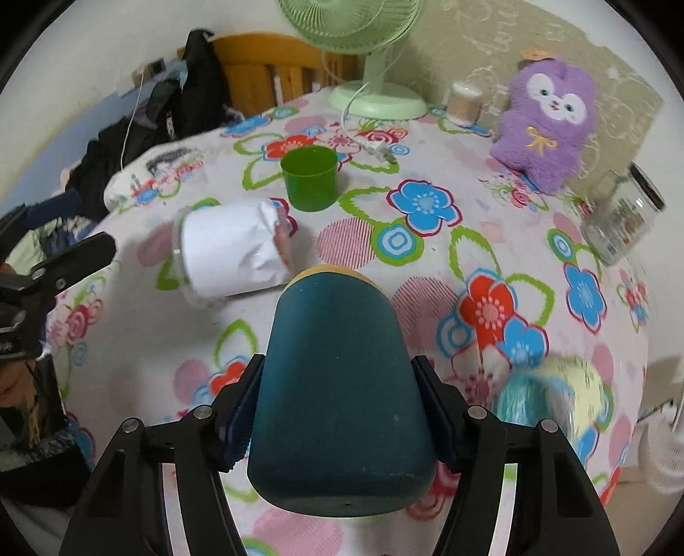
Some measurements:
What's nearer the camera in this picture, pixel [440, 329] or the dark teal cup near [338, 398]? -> The dark teal cup near [338, 398].
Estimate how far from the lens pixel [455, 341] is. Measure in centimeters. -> Around 18.4 centimeters.
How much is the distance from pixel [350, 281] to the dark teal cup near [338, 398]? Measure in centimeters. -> Around 6.1 centimeters.
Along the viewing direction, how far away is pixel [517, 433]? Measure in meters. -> Around 0.063 meters.
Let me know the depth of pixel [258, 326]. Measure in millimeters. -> Around 190 millimeters.
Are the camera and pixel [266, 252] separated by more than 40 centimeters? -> No.
